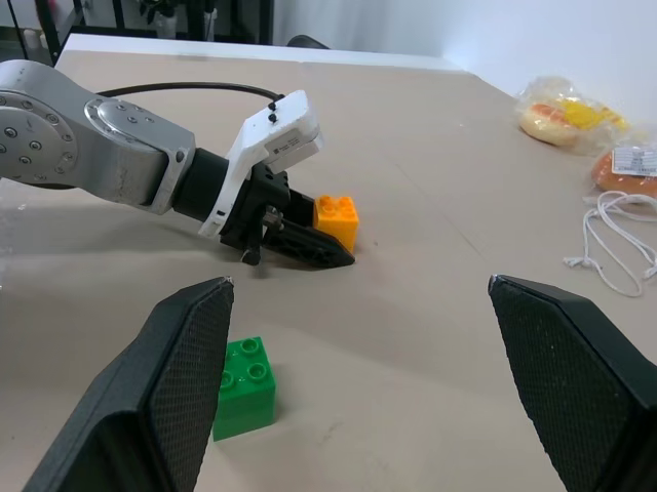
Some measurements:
The range from the camera to the held yellow-orange cube at pixel <337, 220> is 12.2 in.
The distance between the lens and the green cube at pixel <244, 385> is 7.6 in.
Comparing the point at <150, 144> with the point at <309, 474>, the object at greater depth is the point at <150, 144>.
Of the point at <269, 414> and the point at <112, 233>, the camera is closer to the point at <269, 414>.
From the camera, the point at <267, 242> is more distant than the point at <425, 382> by 1.8 in.
In this image, the depth of the point at <351, 250> is roughly 13.1 in.
